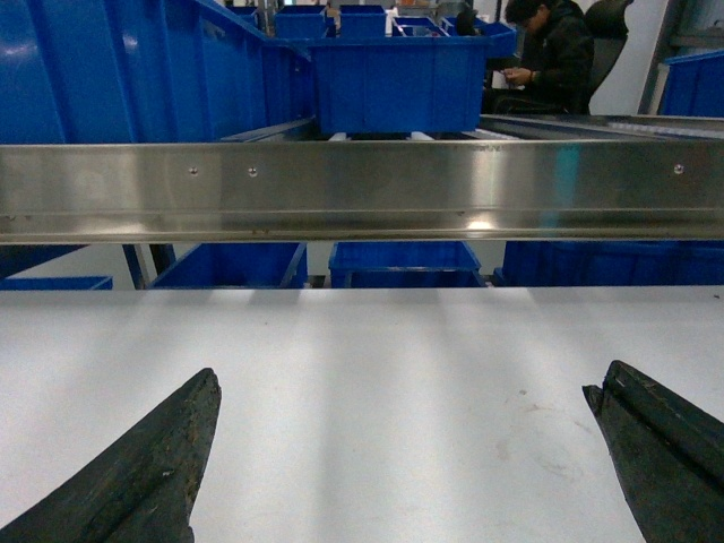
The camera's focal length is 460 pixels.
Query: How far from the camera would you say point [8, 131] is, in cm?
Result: ~43.2 centimetres
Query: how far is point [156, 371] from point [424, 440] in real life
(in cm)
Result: ~25.3 centimetres
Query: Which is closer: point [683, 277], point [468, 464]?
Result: point [468, 464]
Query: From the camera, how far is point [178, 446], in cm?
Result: ~8.0 centimetres
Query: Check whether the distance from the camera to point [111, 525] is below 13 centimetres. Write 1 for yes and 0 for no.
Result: 1
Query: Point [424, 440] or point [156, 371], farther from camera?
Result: point [156, 371]
